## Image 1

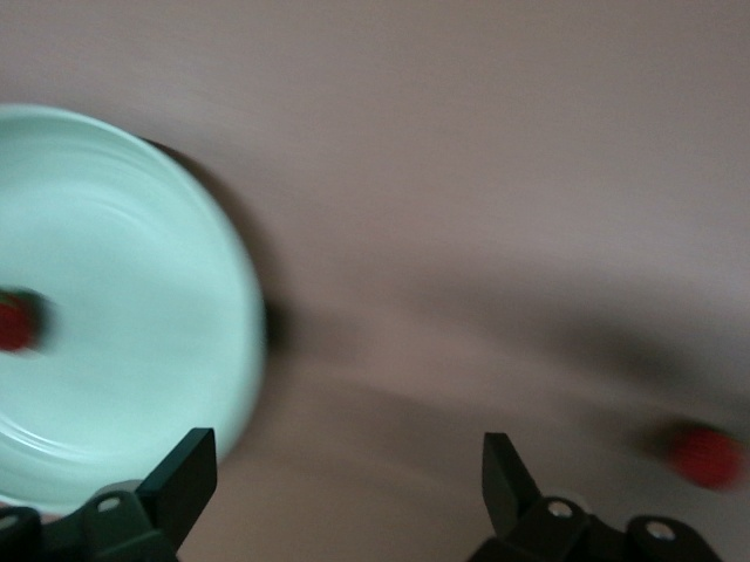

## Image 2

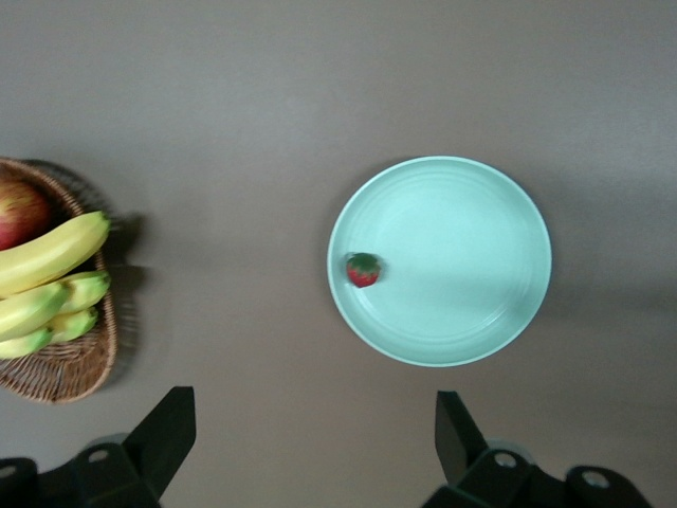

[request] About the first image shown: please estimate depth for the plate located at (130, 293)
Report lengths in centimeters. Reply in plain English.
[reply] Somewhere near 23.1 cm.
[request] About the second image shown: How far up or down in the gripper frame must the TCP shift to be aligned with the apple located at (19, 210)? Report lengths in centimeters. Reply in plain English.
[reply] 8.8 cm up in the tool frame.
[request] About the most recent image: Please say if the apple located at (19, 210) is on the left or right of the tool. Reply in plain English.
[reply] Left, I think.
